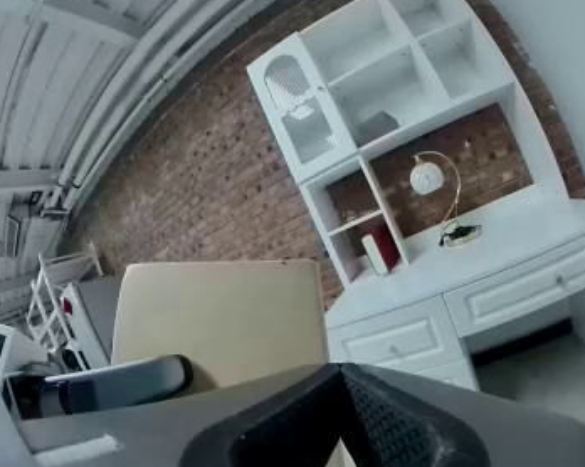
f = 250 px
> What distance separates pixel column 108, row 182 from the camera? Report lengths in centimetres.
Approximately 241.1 centimetres
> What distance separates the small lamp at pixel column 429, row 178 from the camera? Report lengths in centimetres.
Approximately 87.5 centimetres
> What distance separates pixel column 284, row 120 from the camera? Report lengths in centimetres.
Approximately 110.5 centimetres
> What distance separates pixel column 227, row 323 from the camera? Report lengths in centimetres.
Approximately 17.8 centimetres
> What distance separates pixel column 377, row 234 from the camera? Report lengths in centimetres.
Approximately 99.4 centimetres
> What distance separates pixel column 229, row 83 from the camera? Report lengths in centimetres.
Approximately 159.1 centimetres
